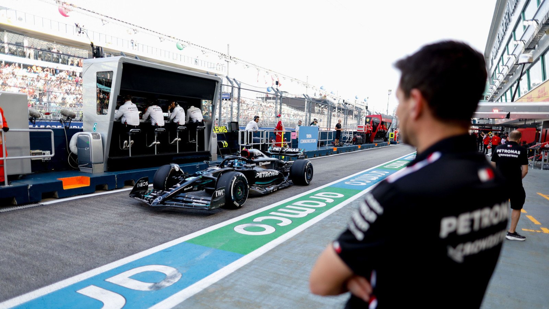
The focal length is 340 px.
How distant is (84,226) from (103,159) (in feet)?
10.8

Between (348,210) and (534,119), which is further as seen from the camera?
(534,119)

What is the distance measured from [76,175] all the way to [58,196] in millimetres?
689

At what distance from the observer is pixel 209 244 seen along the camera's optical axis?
4406 millimetres

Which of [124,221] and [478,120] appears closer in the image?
[124,221]

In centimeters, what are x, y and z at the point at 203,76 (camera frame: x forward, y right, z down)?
(1025, -214, -236)

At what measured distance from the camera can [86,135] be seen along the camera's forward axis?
7750 mm

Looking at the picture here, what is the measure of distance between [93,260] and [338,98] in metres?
47.4

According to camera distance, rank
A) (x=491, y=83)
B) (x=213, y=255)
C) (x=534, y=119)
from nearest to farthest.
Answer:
(x=213, y=255) → (x=534, y=119) → (x=491, y=83)

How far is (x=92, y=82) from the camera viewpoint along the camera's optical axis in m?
8.15

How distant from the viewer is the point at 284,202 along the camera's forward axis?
6.99 meters

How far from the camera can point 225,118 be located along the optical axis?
46.9ft

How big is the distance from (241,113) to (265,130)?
1423mm

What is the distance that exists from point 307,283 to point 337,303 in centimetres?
44

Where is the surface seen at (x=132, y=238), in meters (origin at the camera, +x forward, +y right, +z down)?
(4.57, -1.90, 1.12)

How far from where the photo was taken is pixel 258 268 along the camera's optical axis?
373cm

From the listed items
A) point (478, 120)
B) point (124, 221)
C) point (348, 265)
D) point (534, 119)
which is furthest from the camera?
point (478, 120)

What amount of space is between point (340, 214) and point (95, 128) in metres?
6.16

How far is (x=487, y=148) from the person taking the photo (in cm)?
2573

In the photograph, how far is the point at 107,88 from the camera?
26.1 ft

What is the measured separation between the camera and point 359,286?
98cm

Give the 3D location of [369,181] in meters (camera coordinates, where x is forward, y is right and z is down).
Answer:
(9.77, 2.71, 0.78)

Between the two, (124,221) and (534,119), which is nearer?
(124,221)
